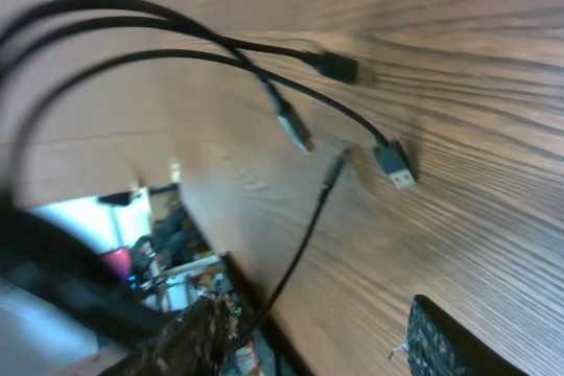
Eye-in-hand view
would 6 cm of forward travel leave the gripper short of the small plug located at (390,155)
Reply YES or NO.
YES

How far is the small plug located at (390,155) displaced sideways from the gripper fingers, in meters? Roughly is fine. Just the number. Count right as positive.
0.04

